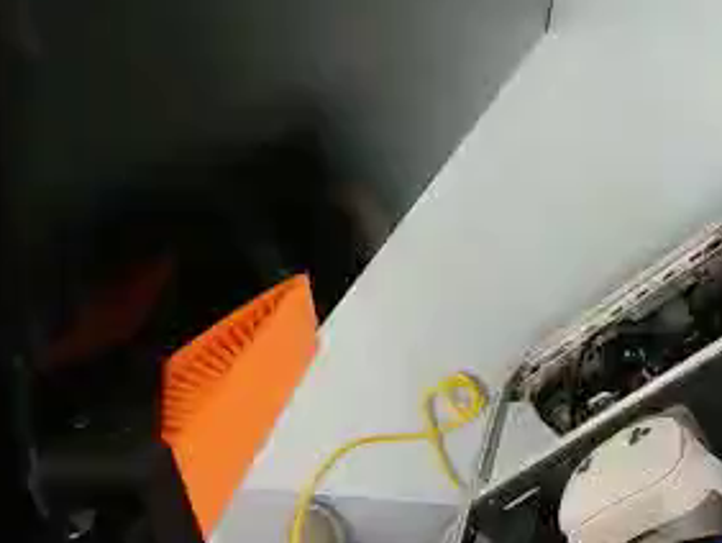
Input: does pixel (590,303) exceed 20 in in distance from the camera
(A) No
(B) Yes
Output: B
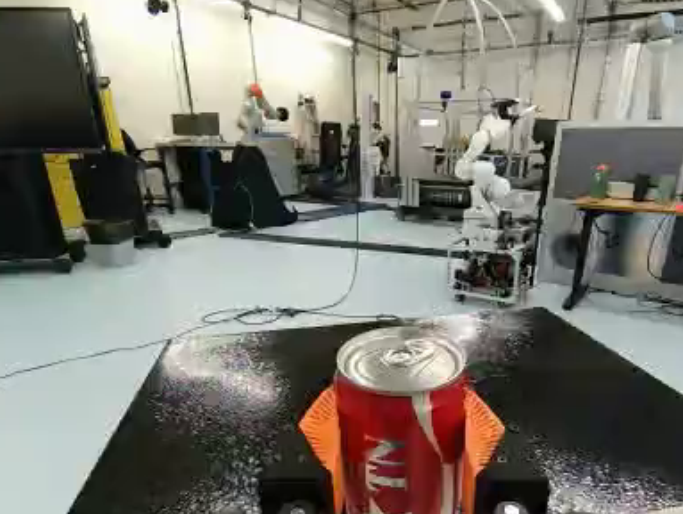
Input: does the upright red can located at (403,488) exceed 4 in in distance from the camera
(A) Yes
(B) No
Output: A
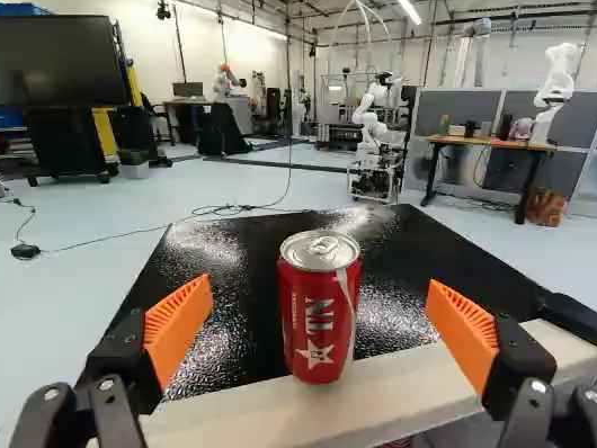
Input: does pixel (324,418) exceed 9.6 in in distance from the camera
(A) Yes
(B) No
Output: B
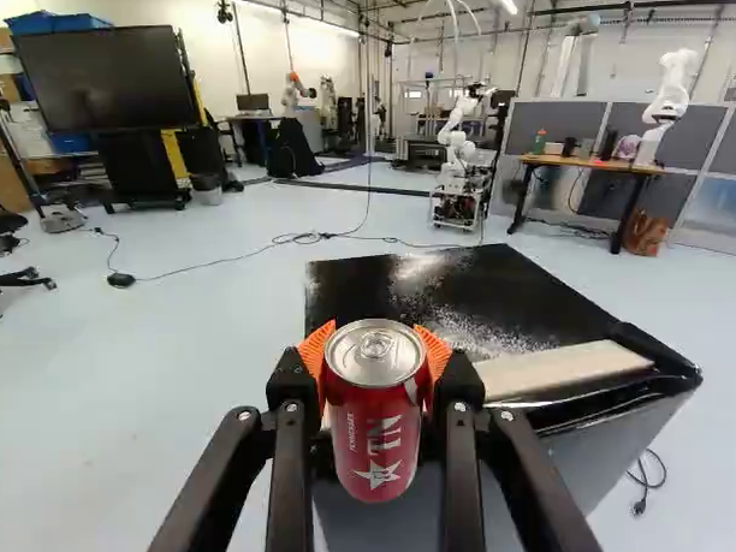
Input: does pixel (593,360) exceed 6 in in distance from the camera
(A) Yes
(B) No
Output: A
